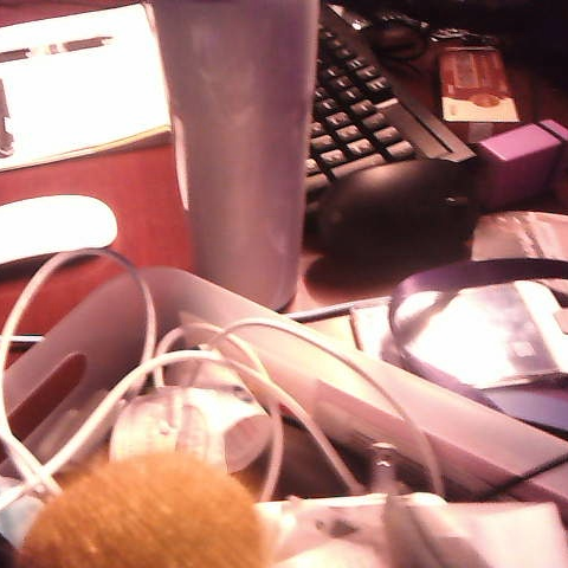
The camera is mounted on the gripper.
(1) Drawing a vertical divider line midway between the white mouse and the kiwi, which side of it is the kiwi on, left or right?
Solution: right
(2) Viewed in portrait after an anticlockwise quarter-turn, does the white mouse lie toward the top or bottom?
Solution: bottom
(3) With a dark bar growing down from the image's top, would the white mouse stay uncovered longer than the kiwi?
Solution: no
